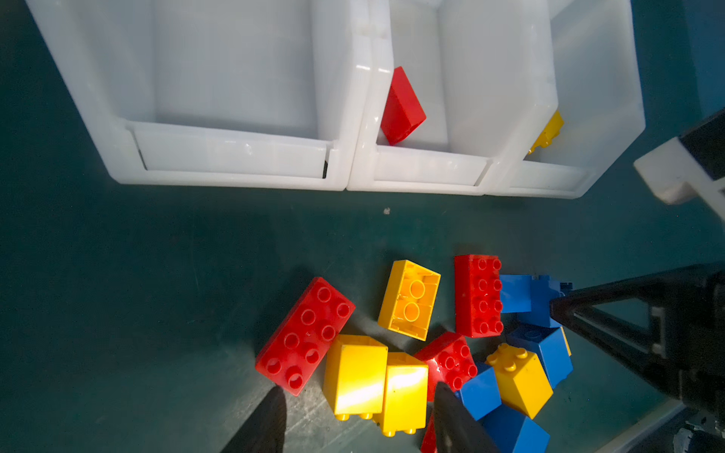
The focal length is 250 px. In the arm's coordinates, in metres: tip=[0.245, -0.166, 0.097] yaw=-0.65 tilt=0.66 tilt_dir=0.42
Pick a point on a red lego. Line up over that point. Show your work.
Red lego: at (290, 356)
Spot straight below the gripper: (317, 339)
Gap right in the image ≈ -0.016 m
Gap up in the image ≈ -0.009 m
Image right, in the arm's axes = (cos(yaw), sin(yaw)) = (cos(-0.65), sin(-0.65)) = (0.796, -0.605)
Image up, in the arm's axes = (-sin(yaw), cos(yaw)) = (0.605, 0.796)
Move = gap right × image right + gap up × image up = -0.016 × (0.796, -0.605) + (-0.009) × (0.605, 0.796) = (-0.018, 0.003) m
Goal = tip + move = (0.245, -0.166) + (-0.018, 0.003) = (0.227, -0.163) m
Length of the move = √((-0.018)² + 0.003²) = 0.018 m
Lined up before moving (within 0.02 m)? 0.018 < 0.02, so yes
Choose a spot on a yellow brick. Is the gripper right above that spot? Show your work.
Yellow brick: at (411, 291)
Spot straight below the gripper: (317, 339)
Gap right in the image ≈ 0.069 m
Gap up in the image ≈ 0.025 m
Image right, in the arm's axes = (cos(yaw), sin(yaw)) = (cos(-0.65), sin(-0.65)) = (0.796, -0.605)
Image up, in the arm's axes = (-sin(yaw), cos(yaw)) = (0.605, 0.796)
Move = gap right × image right + gap up × image up = 0.069 × (0.796, -0.605) + 0.025 × (0.605, 0.796) = (0.070, -0.022) m
Goal = tip + move = (0.245, -0.166) + (0.070, -0.022) = (0.315, -0.188) m
Length of the move = √(0.070² + (-0.022)²) = 0.073 m
Lined up (within 0.02 m)? 0.073 ≥ 0.02, so no
